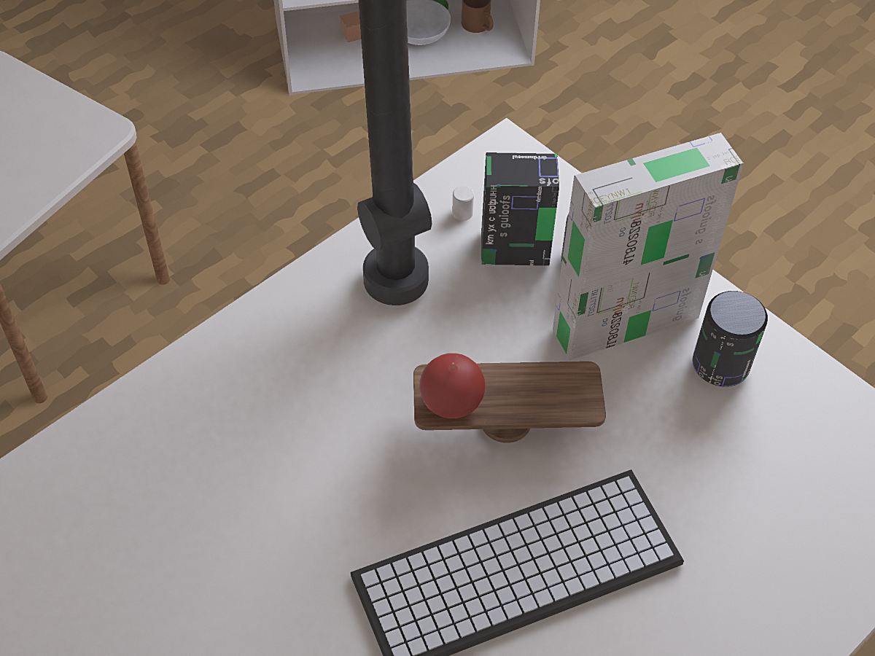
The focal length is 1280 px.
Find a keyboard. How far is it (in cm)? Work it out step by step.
Pixel: (515, 569)
Endpoints: (370, 624), (659, 518)
Size in the image = sqrt((659 - 370)**2 + (624 - 518)**2) = 308 px
Real size ~ 35.7 cm
Depth = focal length * real size / size in the image = 1280 * 35.7 / 308 = 148.4 cm
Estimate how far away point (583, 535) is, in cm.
147.7
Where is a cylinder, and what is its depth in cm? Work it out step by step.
Pixel: (462, 203)
Endpoints: (463, 186), (463, 220)
Size in the image = 220 - 186 = 34 px
Real size ~ 4.8 cm
Depth = focal length * real size / size in the image = 1280 * 4.8 / 34 = 180.7 cm
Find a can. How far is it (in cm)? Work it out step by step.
Pixel: (729, 338)
Endpoints: (714, 384), (744, 292)
Size in the image = sqrt((744 - 714)**2 + (384 - 292)**2) = 97 px
Real size ~ 12.5 cm
Depth = focal length * real size / size in the image = 1280 * 12.5 / 97 = 164.9 cm
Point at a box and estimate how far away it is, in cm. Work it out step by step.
Pixel: (519, 208)
Endpoints: (482, 207), (555, 210)
Size in the image = sqrt((555 - 482)**2 + (210 - 207)**2) = 73 px
Real size ~ 9.4 cm
Depth = focal length * real size / size in the image = 1280 * 9.4 / 73 = 164.8 cm
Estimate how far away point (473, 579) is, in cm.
144.3
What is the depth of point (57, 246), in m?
2.894
